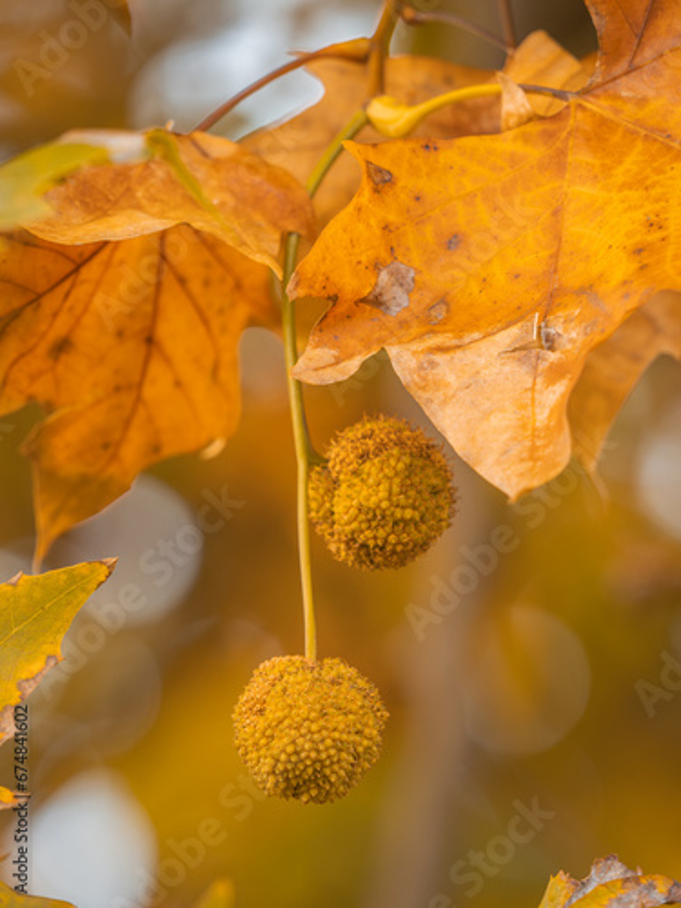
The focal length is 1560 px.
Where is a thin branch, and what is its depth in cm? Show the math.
Position in the image: (278, 75)
Edges: (195, 126), (367, 42)
Size in the image = sqrt((367 - 195)**2 + (126 - 42)**2) = 191 px
Actual size ~ 4.3 cm
Depth = focal length * actual size / size in the image = 1560 * 4.3 / 191 = 35.1 cm
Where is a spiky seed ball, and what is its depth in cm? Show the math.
Position in the image: (309, 727)
Edges: (235, 721), (382, 734)
Size in the image = sqrt((382 - 235)**2 + (734 - 721)**2) = 148 px
Actual size ~ 2.8 cm
Depth = focal length * actual size / size in the image = 1560 * 2.8 / 148 = 29.5 cm
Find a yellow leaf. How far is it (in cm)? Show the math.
Position in the image: (180, 198)
Edges: (49, 198), (307, 198)
Size in the image = 307 - 49 = 258 px
Actual size ~ 5.0 cm
Depth = focal length * actual size / size in the image = 1560 * 5.0 / 258 = 30.2 cm
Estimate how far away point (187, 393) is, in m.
0.369
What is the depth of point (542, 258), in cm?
29.7
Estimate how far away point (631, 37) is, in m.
0.301
